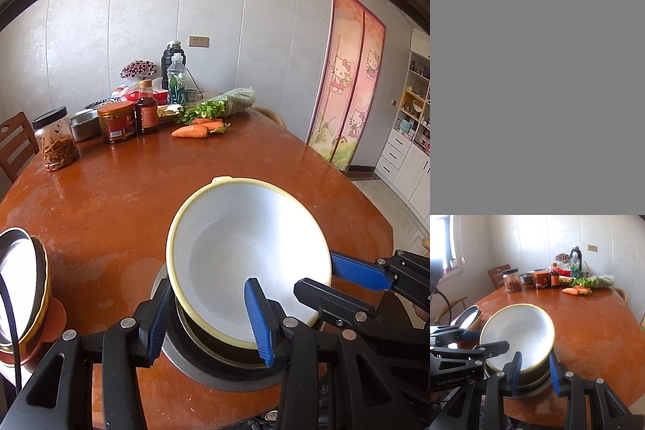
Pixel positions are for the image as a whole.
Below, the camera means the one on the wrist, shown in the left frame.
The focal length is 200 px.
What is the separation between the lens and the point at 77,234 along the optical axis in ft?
0.79

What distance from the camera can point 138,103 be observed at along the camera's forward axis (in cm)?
44.4

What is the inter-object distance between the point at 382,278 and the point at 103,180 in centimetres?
41.4

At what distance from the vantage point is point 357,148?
1.94m

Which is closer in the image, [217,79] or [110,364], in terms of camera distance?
[110,364]

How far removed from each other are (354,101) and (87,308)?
2331 millimetres

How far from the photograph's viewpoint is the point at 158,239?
24.5cm

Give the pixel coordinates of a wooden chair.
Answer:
[9, 145]

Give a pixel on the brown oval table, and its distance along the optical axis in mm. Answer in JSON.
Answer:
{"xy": [120, 205], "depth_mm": 287}

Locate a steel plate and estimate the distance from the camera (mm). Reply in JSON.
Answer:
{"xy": [229, 377], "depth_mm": 104}

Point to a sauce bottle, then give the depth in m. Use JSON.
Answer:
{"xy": [145, 109], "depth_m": 0.451}

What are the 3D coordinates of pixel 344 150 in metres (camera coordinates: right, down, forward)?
(1.453, -0.757, 1.872)

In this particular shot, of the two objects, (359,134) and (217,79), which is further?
(359,134)

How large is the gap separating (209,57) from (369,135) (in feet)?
6.97

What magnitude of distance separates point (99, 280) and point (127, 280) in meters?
0.04

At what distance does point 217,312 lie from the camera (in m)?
0.12

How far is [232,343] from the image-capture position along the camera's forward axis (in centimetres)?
9.4

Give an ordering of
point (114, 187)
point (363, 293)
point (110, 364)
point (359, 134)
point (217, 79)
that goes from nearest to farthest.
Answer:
1. point (110, 364)
2. point (363, 293)
3. point (114, 187)
4. point (217, 79)
5. point (359, 134)

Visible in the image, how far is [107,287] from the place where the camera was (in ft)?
0.62

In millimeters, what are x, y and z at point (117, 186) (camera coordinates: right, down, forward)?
(-167, -51, 322)

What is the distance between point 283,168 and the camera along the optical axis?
407mm

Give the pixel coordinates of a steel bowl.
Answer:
(212,350)

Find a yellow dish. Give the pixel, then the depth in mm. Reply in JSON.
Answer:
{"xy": [43, 308], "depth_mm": 115}
